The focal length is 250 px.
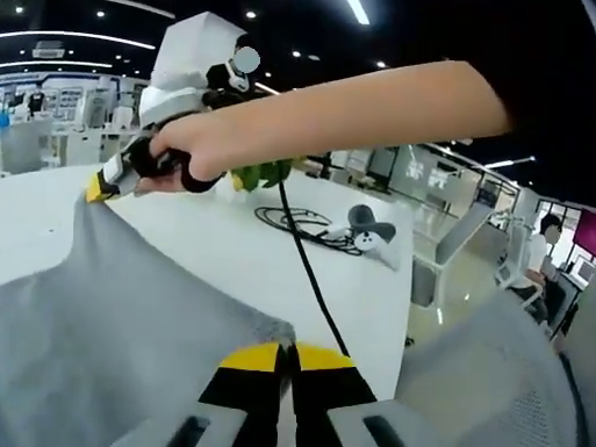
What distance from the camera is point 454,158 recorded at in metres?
5.10

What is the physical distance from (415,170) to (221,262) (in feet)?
20.29

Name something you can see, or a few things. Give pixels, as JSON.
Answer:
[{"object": "black cable", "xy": [303, 222]}, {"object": "grey towel", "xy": [108, 332]}]

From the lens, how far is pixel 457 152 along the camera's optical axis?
5.07 meters

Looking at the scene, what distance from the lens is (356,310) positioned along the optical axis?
377 mm

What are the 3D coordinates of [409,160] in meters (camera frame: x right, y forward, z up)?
(2.801, 5.615, 1.595)

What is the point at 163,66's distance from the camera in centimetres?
276.7

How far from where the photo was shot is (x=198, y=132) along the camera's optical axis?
177 mm

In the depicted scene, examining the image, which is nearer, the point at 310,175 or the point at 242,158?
the point at 242,158

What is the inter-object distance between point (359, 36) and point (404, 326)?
12.829 feet

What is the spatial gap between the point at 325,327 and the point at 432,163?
20.520 ft

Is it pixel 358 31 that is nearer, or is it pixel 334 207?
pixel 334 207

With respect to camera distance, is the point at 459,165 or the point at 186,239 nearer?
the point at 186,239

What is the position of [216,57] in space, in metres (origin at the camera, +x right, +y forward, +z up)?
(-1.148, 2.787, 2.378)

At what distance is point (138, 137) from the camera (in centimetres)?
19.2

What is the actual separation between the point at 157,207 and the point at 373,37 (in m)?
3.78

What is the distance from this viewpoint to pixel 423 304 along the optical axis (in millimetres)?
1033

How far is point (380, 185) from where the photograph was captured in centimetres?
599.4
